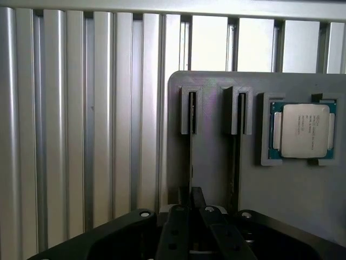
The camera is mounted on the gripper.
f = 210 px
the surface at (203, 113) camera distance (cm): 17.4
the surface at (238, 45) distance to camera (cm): 17.9
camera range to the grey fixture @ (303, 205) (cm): 18.2
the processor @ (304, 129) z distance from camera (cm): 16.3
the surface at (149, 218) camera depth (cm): 9.8
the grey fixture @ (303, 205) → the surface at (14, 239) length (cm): 25.1
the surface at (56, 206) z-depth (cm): 18.1
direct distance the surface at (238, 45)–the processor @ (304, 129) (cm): 8.6
